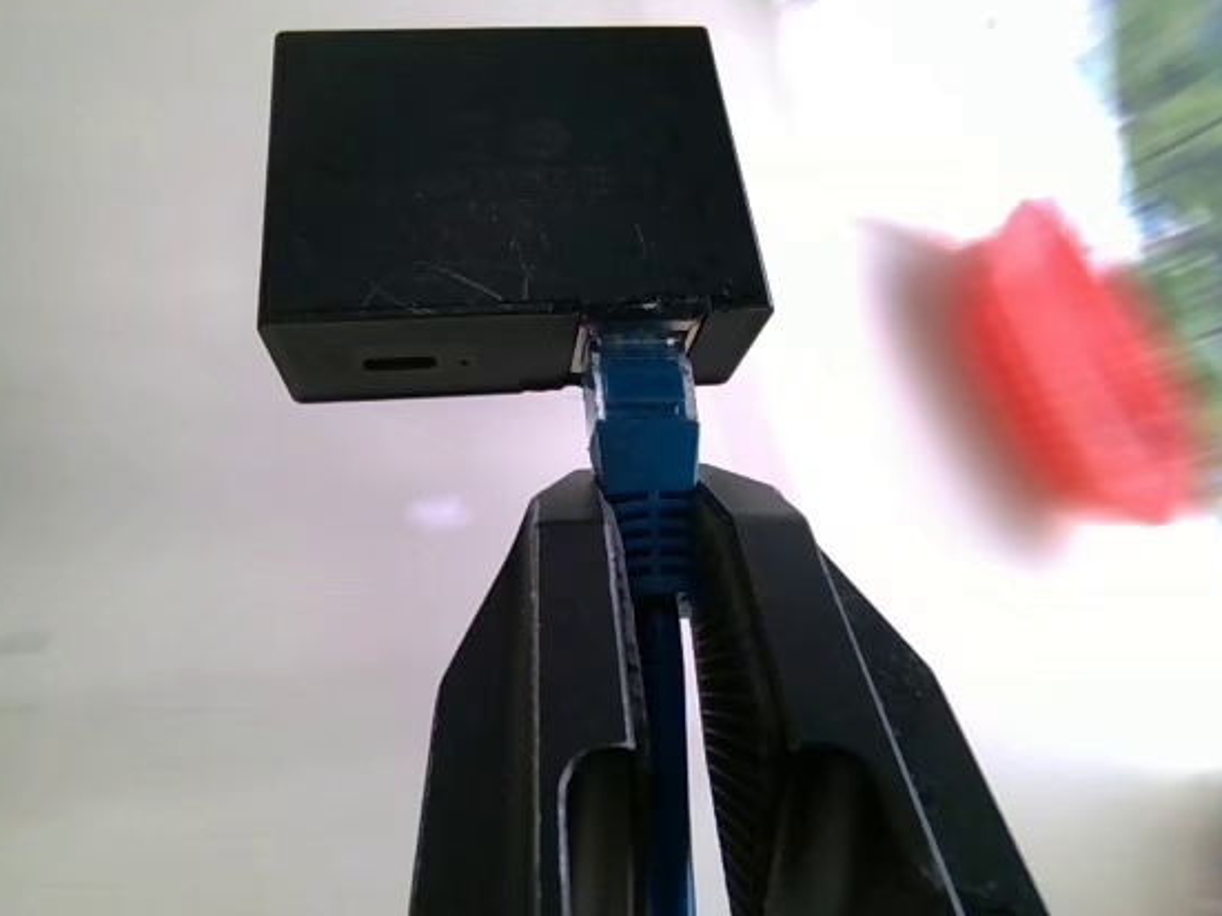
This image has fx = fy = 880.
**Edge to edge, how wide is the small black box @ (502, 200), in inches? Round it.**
Something like 2 in.

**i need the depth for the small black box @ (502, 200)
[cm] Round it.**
I'd say 10 cm.

